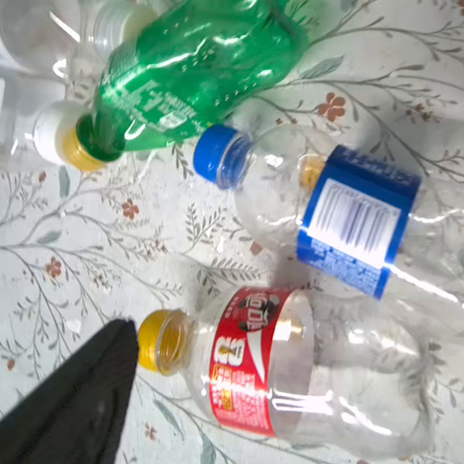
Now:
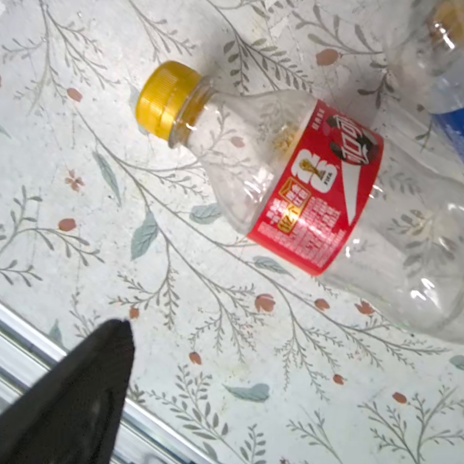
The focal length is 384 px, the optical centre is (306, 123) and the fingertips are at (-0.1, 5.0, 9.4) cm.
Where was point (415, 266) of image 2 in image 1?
[329, 394]
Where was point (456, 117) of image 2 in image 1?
[300, 259]
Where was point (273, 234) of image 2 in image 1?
[226, 415]
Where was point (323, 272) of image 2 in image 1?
[276, 432]
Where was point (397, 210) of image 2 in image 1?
[299, 351]
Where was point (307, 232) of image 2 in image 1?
[242, 402]
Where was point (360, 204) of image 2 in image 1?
[265, 361]
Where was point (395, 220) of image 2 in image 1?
[297, 361]
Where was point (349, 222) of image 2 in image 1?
[262, 380]
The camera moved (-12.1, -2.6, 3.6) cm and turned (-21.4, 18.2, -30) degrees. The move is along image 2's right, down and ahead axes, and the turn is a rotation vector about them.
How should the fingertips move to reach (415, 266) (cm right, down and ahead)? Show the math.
Match in image 1: (329, 394)
Lens distortion: small
With the camera's turn undone = (329, 394) rotated by (21.4, -18.2, 30) degrees = (121, 182)
Disparity in x = 121 − 415 = -294 px
Pixels from centre = 121 − 306 = -185 px
Depth = (focal length × move right − pixels from centre × move ahead) ÷ disparity = (384 × (-12.1) − (-185) × 3.6) ÷ (-294) = (-4646.4 − (-666)) ÷ (-294) = -3980.4 ÷ (-294) = 13.5 cm
Right of the camera ≈ 3.9 cm
Down from the camera ≈ 4.7 cm
From the fingertips = (right, down, depth) − fingertips = (3.9, 4.7, 13.5) − (-0.1, 5.0, 9.4) = (4.0, -0.3, 4.1) cm
Is that point where the fingertips would close? no
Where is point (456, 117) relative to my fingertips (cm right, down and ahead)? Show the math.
Match in image 1: (300, 259)
Lens distortion: small
With the camera's turn undone = (300, 259) rotated by (21.4, -18.2, 30) degrees = (148, 66)
Disparity in x = 148 − 456 = -308 px
Pixels from centre = 148 − 306 = -158 px
Depth = (focal length × move right − pixels from centre × move ahead) ÷ disparity = (384 × (-12.1) − (-158) × 3.6) ÷ (-308) = (-4646.4 − (-568.8)) ÷ (-308) = -4077.6 ÷ (-308) = 13.2 cm
Right of the camera = (x − centre x) × depth ÷ focal length = (456 − 306) × 13.2 ÷ 384 = 5.2 cm
Down from the camera = (y − centre y) × depth ÷ focal length = (117 − 123) × 13.2 ÷ 384 = -0.2 cm
From the fingertips = (right, down, depth) − fingertips = (5.2, -0.2, 13.2) − (-0.1, 5.0, 9.4) = (5.3, -5.2, 3.8) cm
Is that point where the fingertips would close? no
